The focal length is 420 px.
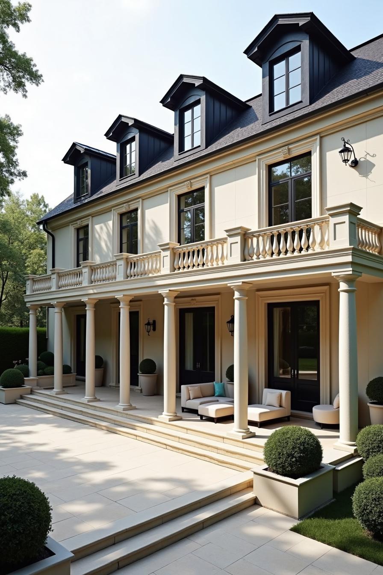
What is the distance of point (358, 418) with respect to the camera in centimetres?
961

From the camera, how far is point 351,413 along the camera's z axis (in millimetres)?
8062

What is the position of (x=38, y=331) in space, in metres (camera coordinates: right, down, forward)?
(-8.36, 2.40, 22.98)

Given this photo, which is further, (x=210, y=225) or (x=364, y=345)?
(x=210, y=225)

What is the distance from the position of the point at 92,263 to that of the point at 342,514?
11.1 metres

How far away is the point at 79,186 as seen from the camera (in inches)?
766

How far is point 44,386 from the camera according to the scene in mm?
17969

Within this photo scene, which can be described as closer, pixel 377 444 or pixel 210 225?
pixel 377 444

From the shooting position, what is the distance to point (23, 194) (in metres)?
41.9

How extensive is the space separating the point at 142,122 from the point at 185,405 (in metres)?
10.6

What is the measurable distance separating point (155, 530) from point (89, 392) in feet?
29.0

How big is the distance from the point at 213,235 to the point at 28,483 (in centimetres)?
927

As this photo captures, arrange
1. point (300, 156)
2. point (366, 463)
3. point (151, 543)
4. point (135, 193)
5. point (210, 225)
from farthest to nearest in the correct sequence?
point (135, 193) → point (210, 225) → point (300, 156) → point (366, 463) → point (151, 543)

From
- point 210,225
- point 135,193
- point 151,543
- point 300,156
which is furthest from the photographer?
point 135,193

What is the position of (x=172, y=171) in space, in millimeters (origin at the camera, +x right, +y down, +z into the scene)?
(-635, -3861, 14031)

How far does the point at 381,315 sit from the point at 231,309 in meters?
4.81

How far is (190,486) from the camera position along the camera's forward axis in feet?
24.8

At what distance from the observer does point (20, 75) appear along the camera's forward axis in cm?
1816

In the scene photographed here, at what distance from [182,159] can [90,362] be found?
24.7ft

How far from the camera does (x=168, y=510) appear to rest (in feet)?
21.1

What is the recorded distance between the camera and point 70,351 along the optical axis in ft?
66.5

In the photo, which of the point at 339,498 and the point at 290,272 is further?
the point at 290,272

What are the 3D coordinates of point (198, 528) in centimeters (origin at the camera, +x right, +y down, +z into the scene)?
(11, 363, 633)
